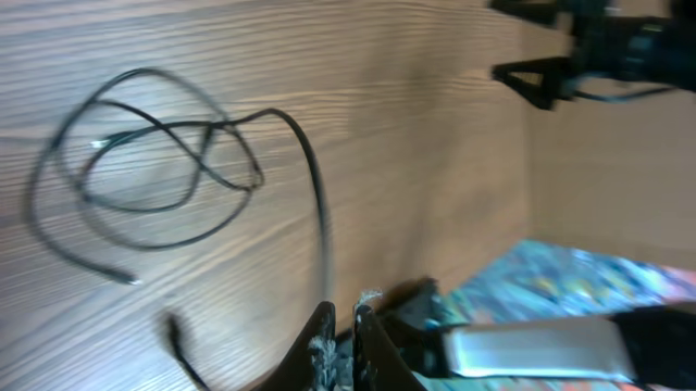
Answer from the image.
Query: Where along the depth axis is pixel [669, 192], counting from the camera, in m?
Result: About 0.684 metres.
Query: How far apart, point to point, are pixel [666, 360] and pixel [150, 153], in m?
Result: Close to 0.507 metres.
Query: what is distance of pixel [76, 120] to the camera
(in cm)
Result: The camera is 32.9 centimetres from pixel [76, 120].
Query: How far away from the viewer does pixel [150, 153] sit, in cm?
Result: Approximately 36.9 centimetres.
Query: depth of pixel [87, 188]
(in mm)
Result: Close to 339 millimetres.
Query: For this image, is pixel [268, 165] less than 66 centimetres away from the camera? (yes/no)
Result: yes
